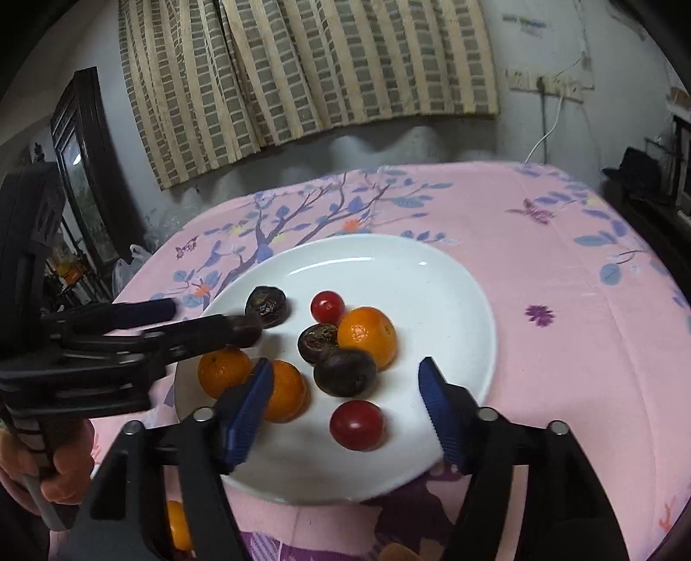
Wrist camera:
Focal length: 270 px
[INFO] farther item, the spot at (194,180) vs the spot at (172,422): spot at (194,180)
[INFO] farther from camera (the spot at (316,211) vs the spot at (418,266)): spot at (316,211)
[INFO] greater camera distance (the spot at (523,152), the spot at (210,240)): spot at (523,152)
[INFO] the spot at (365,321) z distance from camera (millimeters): 169
